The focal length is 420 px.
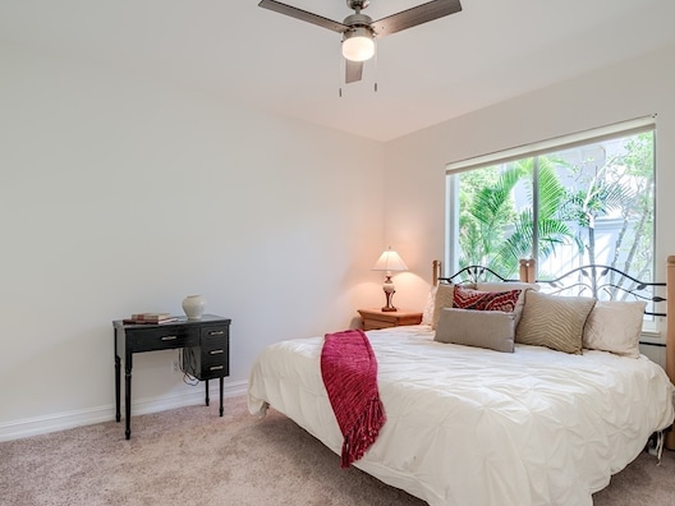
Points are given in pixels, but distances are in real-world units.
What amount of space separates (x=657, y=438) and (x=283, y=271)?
3.13 meters

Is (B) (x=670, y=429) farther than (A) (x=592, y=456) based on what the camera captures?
Yes

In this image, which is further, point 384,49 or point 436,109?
point 436,109

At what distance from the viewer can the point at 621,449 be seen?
1952 mm

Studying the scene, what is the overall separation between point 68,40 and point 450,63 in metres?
2.58

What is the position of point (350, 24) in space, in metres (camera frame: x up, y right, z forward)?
(1.18, 0.07, 2.23)

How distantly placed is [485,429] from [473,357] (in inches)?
38.6

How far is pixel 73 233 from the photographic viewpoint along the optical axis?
10.1 ft

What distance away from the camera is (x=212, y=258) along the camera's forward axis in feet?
12.2

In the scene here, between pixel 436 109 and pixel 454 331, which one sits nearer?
pixel 454 331

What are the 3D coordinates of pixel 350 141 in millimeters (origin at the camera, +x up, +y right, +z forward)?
(1215, 150, 4661)

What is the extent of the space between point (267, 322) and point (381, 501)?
2242 mm

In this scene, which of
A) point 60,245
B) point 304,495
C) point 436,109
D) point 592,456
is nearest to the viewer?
point 592,456

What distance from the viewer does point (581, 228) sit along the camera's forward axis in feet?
11.0

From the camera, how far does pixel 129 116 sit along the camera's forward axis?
11.0ft

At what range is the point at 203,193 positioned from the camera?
12.1ft

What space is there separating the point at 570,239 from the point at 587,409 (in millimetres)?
1970

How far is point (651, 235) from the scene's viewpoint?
2.97m

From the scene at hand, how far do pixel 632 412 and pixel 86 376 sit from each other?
3.48 m

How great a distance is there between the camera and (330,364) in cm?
232

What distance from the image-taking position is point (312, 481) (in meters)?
2.21

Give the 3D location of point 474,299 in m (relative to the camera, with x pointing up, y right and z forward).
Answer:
(-0.35, 1.03, 3.11)

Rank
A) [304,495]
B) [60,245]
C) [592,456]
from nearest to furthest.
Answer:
[592,456], [304,495], [60,245]
